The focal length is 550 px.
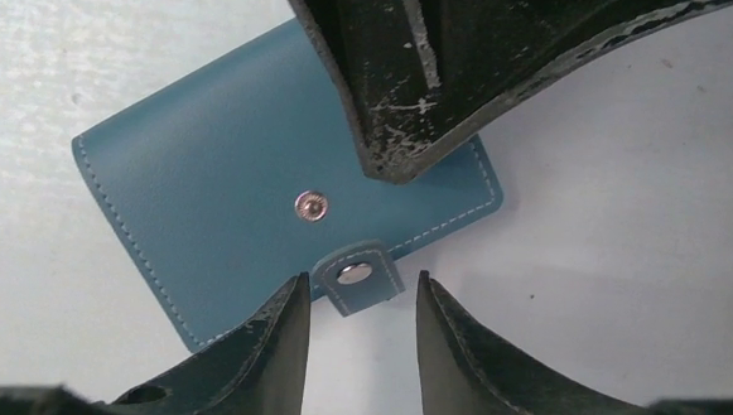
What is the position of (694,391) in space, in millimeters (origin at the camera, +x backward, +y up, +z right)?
(-202, -70, 124)

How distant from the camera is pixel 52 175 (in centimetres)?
17.1

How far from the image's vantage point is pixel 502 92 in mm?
102

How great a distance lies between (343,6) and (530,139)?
9.3cm

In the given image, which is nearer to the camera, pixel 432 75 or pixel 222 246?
pixel 432 75

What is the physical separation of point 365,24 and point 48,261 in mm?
138

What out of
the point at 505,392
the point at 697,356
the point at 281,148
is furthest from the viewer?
the point at 697,356

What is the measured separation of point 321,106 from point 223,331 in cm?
7.1

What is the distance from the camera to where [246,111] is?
14.8 cm

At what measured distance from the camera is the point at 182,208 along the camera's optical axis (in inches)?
5.99

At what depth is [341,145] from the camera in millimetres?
151

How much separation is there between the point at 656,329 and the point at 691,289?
0.02 metres

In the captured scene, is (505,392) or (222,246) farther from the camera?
(222,246)

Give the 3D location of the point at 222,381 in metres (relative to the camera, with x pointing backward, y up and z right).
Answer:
(-0.078, -0.025, -0.021)

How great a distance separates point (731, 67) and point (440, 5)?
0.13 m

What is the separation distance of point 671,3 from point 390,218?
0.318 ft

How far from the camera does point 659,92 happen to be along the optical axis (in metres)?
0.17

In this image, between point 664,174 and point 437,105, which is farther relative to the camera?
point 664,174

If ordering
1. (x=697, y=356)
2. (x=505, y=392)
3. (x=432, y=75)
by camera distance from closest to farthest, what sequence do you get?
(x=505, y=392) < (x=432, y=75) < (x=697, y=356)

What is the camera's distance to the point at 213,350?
0.304 feet

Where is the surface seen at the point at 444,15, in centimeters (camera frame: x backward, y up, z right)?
(-9.7, 3.4, 1.4)

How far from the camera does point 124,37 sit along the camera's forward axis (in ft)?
0.53

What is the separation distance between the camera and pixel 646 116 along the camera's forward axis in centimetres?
17.6
